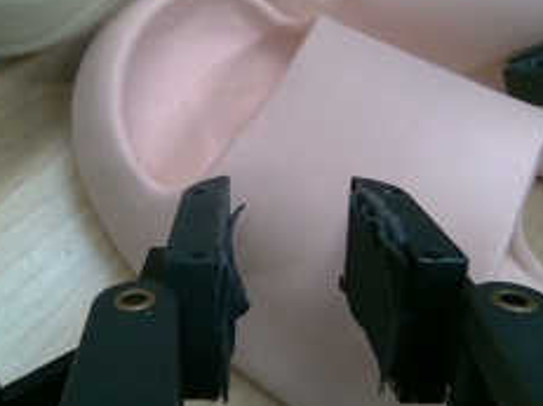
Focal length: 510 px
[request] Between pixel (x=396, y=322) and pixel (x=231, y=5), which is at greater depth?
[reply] pixel (x=231, y=5)
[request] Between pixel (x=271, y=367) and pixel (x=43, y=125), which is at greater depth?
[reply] pixel (x=43, y=125)
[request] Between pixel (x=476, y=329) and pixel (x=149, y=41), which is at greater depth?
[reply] pixel (x=149, y=41)
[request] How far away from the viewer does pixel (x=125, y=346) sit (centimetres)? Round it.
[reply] 6 cm
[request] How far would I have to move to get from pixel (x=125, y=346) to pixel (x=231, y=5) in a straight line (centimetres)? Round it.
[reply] 15 cm
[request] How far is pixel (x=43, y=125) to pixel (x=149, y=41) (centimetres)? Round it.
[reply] 5 cm
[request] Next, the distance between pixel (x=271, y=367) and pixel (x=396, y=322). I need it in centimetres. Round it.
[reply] 7 cm
